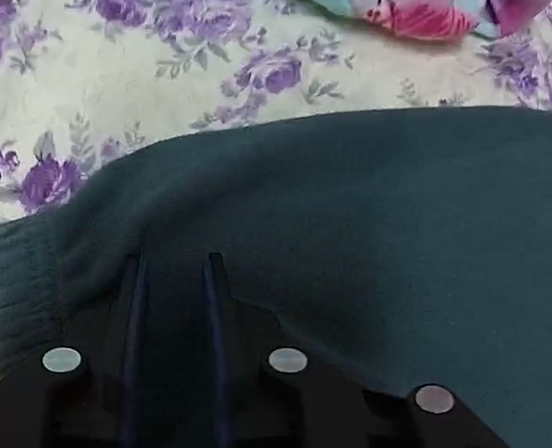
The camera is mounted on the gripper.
Pick the farther one: point 110,214 or point 416,97. -> point 416,97
Say which is nearer to the lens: point 245,55 or point 43,204. -> point 43,204
For point 546,370 and point 525,150, whose distance to the camera is larger? -> point 525,150
Can you tell how far point 17,32 is from the camera? [inches] -> 5.3
